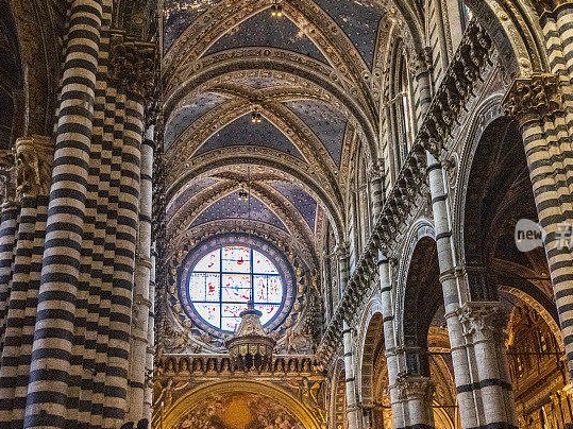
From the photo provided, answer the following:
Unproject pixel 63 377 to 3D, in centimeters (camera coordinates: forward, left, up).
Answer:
(942, 270, -198)

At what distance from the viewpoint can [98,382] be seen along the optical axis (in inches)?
411

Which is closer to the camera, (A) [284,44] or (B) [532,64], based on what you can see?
(B) [532,64]

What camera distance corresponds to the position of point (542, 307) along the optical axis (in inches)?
944

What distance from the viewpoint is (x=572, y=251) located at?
37.2 ft

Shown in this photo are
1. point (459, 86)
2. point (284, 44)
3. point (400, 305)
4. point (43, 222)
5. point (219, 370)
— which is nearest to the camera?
point (43, 222)

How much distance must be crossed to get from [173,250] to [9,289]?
21.0 m

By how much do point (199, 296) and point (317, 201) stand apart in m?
7.16

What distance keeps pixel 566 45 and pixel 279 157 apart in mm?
16224

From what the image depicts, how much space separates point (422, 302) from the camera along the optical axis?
20.4 metres

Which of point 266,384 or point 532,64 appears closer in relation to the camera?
point 532,64

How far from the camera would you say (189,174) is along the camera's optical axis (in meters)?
27.4

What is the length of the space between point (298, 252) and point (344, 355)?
8.60 m

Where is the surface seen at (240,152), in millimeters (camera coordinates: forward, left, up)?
(28236, 1657, 2263)

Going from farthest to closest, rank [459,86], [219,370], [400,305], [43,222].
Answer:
[219,370], [400,305], [459,86], [43,222]

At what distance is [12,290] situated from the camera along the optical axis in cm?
1079

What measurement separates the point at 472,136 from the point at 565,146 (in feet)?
12.3

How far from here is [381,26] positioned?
2215 centimetres

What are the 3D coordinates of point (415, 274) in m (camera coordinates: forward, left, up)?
(19.54, -3.30, -1.54)

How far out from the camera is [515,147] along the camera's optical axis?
1635cm

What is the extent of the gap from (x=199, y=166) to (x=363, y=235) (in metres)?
6.78

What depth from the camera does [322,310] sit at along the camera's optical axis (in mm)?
31108

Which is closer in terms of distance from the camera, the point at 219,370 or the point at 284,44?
the point at 284,44
